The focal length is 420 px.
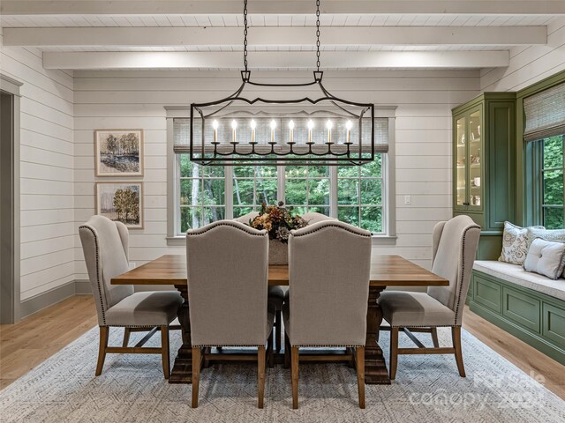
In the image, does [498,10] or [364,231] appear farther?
[498,10]

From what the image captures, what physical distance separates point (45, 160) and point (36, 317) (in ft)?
5.50

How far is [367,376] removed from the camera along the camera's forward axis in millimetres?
2686

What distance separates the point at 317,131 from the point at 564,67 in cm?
250

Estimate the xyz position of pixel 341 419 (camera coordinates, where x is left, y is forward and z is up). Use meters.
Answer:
(-0.32, 2.24, -1.12)

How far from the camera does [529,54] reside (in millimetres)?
4242

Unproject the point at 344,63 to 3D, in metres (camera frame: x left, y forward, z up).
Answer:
(-0.69, 4.63, 1.66)

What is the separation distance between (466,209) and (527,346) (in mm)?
1837

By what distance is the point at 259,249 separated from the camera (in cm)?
230

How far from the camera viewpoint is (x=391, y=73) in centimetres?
514

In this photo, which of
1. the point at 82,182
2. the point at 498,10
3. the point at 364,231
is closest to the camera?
the point at 364,231

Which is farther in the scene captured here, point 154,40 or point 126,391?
point 154,40

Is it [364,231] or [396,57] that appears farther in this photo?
[396,57]

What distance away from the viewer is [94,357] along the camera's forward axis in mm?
3145

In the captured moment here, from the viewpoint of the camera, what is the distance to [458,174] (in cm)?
502

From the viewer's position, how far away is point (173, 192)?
5203mm

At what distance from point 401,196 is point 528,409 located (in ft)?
10.4

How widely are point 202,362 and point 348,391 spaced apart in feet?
3.23

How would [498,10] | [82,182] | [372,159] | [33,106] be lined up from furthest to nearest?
1. [82,182]
2. [33,106]
3. [498,10]
4. [372,159]

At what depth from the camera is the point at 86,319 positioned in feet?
13.7

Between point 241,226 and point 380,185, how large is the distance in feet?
11.2

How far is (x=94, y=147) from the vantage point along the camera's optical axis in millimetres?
5191

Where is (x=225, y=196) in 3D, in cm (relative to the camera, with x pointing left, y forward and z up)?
(72, 527, 18)
